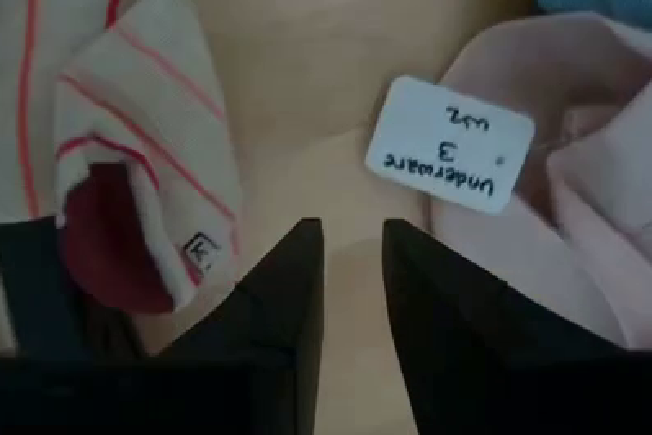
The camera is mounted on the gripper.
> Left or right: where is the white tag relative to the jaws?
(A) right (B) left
A
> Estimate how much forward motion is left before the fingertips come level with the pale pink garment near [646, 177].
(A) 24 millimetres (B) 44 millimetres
B
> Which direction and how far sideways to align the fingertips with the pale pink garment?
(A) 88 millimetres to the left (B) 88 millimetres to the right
B
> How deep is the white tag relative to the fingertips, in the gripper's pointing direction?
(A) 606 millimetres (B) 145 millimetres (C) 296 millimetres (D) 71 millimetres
D
